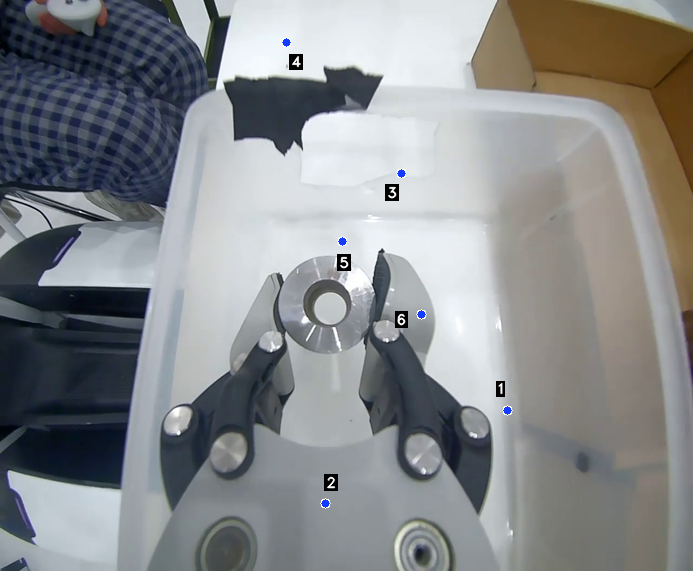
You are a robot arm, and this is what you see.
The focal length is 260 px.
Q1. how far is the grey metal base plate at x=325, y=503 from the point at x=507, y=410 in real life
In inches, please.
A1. 7 inches

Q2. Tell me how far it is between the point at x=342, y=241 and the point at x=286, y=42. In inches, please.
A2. 9 inches

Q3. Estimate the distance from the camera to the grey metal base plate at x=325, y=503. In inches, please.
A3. 2 inches

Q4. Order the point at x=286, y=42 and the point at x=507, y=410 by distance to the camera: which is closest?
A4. the point at x=507, y=410

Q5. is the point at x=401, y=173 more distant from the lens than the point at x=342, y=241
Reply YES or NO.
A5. NO

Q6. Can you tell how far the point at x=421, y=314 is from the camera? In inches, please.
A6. 4 inches

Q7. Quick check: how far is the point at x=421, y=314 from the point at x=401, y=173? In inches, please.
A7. 4 inches

